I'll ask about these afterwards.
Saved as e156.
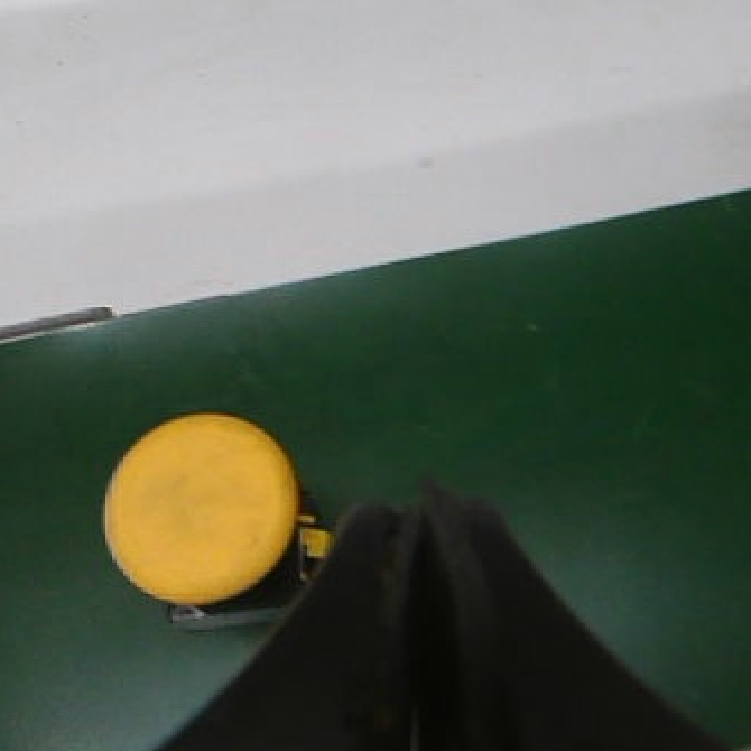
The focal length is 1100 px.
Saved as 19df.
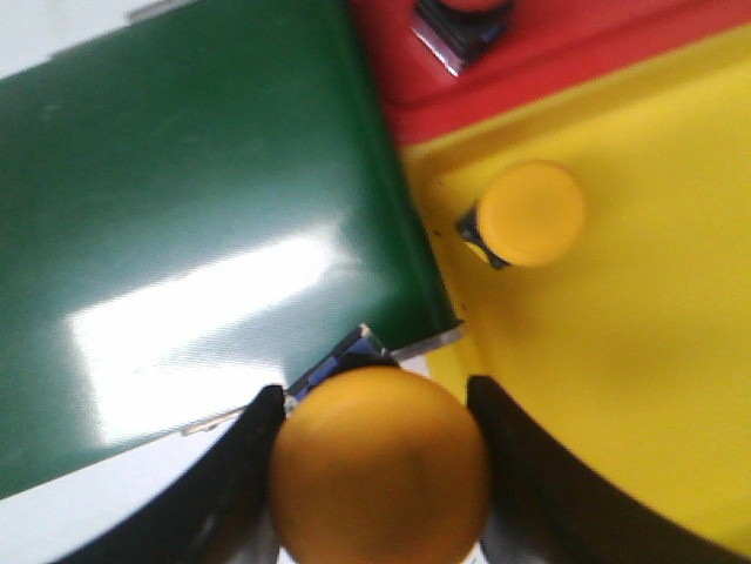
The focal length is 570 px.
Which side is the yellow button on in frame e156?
left
